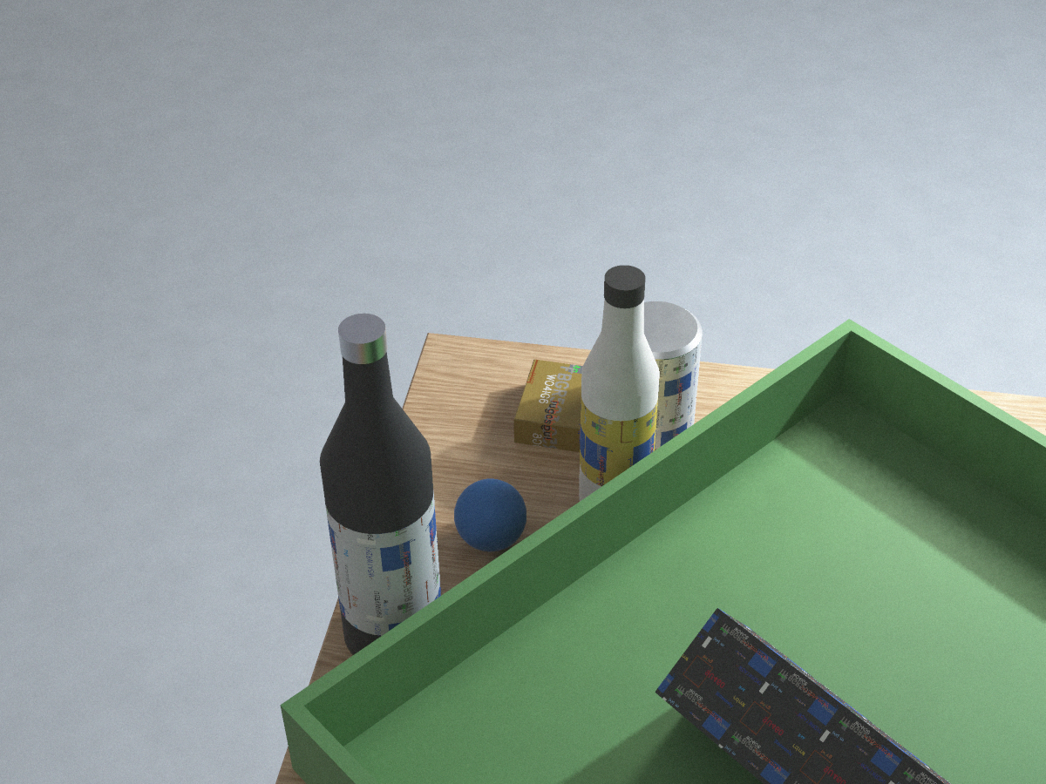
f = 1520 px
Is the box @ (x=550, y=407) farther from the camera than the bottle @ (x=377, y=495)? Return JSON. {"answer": true}
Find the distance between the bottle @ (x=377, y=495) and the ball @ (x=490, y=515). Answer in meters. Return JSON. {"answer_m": 0.19}
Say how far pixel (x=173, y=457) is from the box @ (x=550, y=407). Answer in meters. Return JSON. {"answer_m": 1.03}
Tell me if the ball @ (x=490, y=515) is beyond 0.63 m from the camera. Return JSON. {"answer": true}
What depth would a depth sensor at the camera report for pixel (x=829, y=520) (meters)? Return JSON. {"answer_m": 1.24}
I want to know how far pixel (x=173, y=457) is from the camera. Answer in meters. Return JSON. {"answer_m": 2.19}
